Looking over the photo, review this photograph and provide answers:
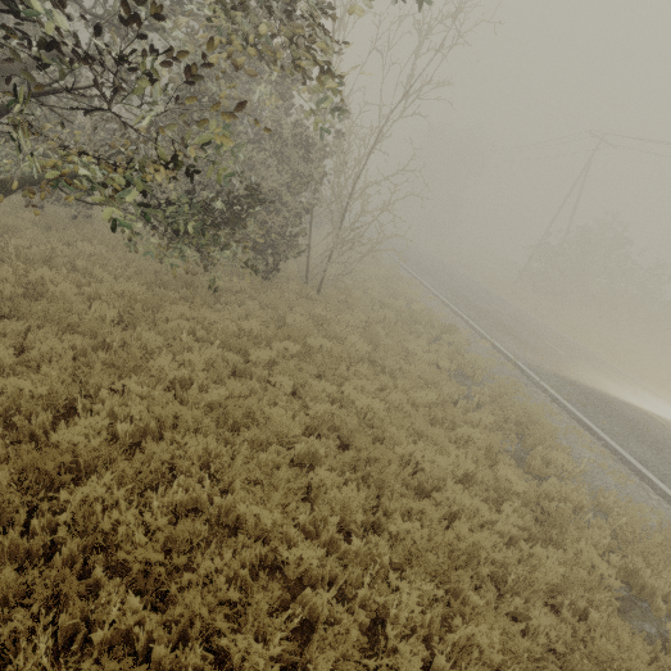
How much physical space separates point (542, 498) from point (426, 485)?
1977mm

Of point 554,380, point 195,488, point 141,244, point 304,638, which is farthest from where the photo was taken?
point 554,380

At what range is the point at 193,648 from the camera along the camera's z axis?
10.2ft

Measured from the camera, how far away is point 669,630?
549 centimetres

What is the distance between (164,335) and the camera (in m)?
8.07

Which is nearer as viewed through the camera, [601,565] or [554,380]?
[601,565]

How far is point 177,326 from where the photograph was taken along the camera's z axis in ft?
27.3

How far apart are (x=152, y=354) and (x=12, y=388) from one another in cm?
273

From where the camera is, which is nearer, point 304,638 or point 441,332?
point 304,638

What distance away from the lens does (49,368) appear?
5703mm

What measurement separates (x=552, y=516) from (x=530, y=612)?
2561mm

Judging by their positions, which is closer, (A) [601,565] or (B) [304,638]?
(B) [304,638]

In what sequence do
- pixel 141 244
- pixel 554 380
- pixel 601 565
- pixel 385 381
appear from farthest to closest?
pixel 554 380
pixel 141 244
pixel 385 381
pixel 601 565

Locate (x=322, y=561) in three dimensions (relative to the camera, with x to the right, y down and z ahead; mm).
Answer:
(-154, 2614, 4564)

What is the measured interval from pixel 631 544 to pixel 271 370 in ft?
22.5

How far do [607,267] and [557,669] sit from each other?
32.4 meters

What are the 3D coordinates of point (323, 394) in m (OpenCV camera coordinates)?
(-0.24, 1.15, 7.79)

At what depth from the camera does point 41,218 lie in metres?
11.3

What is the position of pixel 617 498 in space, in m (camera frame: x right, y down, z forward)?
(5.26, 3.07, 7.84)

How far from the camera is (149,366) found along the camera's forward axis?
6605 millimetres

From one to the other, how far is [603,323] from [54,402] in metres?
33.8

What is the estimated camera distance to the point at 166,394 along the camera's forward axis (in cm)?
625

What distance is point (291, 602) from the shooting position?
4.17m
